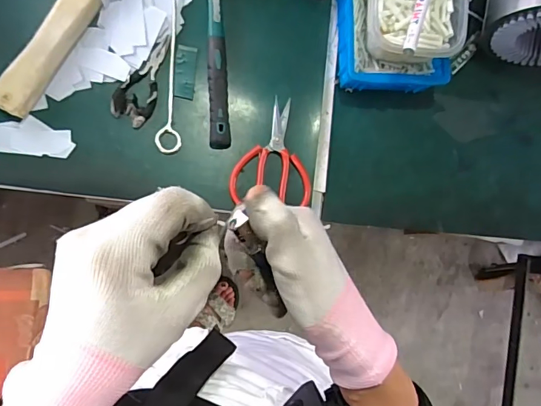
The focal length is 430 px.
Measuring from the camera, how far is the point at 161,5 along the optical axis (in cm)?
57.7

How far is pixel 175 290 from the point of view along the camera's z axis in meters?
0.221

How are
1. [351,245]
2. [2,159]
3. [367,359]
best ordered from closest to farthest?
[367,359], [2,159], [351,245]

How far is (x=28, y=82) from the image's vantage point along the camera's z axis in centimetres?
53.3

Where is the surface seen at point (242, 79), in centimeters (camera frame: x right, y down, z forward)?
(-3.8, -16.8, 59.3)

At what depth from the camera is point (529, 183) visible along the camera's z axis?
646 millimetres

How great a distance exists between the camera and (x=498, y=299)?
133.4cm

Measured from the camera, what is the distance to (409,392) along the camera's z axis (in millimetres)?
284

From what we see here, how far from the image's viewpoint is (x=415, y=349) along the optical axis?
1.346m

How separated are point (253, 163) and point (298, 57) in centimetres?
16.3

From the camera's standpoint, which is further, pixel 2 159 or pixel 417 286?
pixel 417 286

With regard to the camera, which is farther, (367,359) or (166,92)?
(166,92)

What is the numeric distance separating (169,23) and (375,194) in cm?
36.3

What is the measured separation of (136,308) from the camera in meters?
0.208

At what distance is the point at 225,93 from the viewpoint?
1.899 ft

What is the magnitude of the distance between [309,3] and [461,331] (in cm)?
119.4

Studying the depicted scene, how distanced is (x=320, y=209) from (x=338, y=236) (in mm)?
760

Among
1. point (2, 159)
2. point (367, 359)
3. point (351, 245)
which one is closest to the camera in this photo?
point (367, 359)

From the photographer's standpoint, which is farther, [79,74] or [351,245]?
[351,245]

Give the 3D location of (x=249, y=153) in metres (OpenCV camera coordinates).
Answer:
(-0.028, -0.066, 0.584)

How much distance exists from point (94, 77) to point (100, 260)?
1.433ft

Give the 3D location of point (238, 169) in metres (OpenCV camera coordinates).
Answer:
(-0.042, -0.045, 0.582)

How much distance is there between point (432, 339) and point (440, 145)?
36.67 inches
